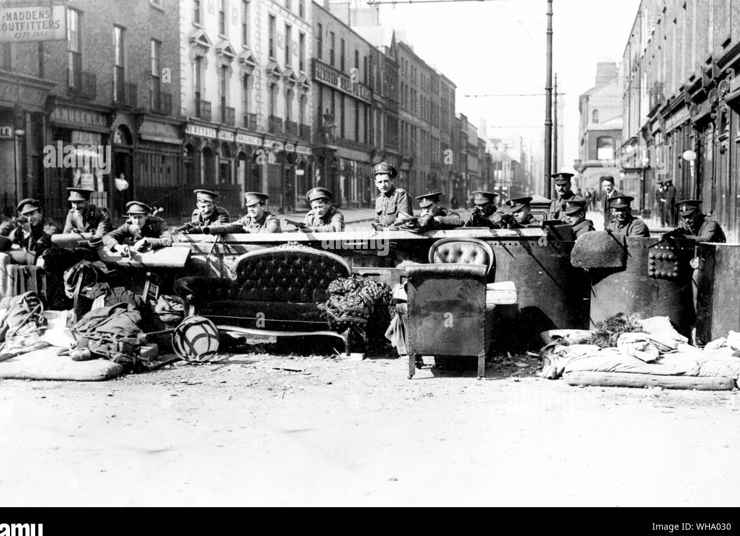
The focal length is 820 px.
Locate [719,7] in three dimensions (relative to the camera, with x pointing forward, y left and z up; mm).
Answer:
(19623, -8343, 6206)

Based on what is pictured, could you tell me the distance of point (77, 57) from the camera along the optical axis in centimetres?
2402

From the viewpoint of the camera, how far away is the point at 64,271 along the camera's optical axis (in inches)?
380

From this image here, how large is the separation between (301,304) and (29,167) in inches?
600

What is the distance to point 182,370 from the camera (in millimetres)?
7910

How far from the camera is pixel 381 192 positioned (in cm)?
1095

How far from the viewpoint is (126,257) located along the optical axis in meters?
9.56

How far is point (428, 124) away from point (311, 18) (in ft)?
107

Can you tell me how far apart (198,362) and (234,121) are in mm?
28898

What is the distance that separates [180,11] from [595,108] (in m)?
54.9

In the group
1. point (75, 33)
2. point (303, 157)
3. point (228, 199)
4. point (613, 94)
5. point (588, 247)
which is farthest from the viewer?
point (613, 94)

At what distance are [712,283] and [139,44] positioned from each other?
23736 millimetres

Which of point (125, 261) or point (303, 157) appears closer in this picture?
point (125, 261)

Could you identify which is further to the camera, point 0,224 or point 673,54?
point 673,54

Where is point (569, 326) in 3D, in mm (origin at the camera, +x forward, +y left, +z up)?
(9057, -2208, -644)

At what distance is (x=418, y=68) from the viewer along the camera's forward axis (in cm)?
7228

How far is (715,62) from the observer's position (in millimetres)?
19559

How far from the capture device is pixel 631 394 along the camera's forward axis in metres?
6.78

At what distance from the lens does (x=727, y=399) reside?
21.7ft

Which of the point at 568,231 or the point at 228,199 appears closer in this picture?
the point at 568,231

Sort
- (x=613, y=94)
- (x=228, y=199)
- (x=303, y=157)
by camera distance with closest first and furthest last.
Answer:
1. (x=228, y=199)
2. (x=303, y=157)
3. (x=613, y=94)

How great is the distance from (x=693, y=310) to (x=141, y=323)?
600 centimetres

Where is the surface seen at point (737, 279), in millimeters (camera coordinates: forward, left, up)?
(8114, -3621, -111)
